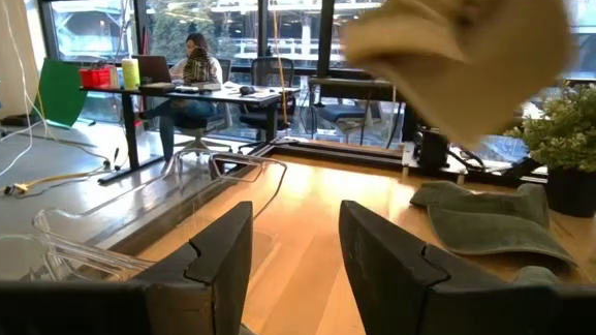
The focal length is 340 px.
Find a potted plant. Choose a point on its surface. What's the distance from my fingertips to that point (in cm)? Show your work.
Where the fingertips would meet: pixel (299, 217), depth ~ 11.0 cm
Potted plant: pixel (558, 135), depth ~ 50.6 cm
Forward = object depth - fingertip depth = 50.6 - 11.0 = 39.6 cm
Right of the fingertips ~ 43.3 cm
Down from the fingertips ~ -5.3 cm
Straight-line distance = sqrt(forward**2 + right**2 + down**2) = sqrt(39.6**2 + 43.3**2 + (-5.3)**2) = 58.9 cm
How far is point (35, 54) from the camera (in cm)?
421.7
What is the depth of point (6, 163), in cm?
314.8
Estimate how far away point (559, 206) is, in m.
0.559
